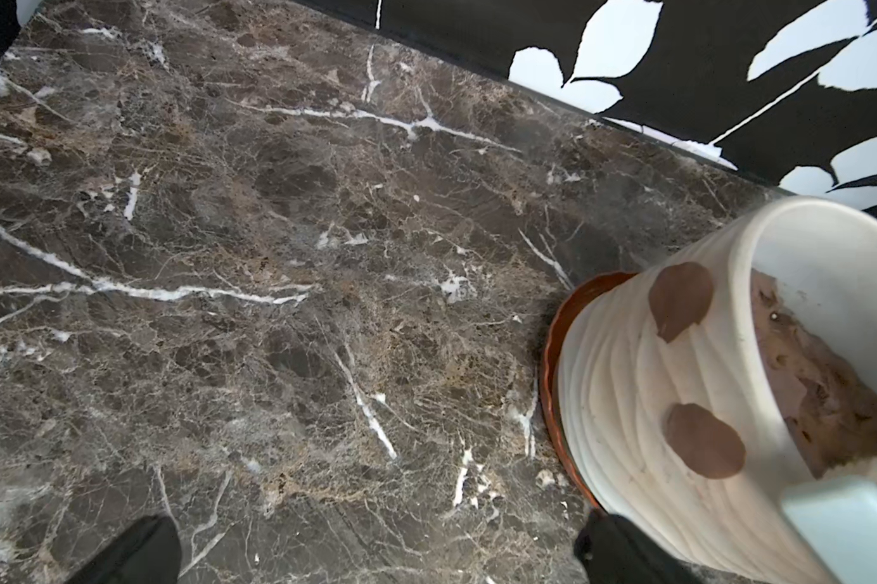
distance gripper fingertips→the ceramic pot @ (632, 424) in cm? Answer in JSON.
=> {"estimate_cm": 22.0}
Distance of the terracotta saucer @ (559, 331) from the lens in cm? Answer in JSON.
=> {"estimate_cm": 35.6}
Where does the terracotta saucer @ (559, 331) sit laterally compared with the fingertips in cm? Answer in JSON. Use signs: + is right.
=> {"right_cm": 15.0}
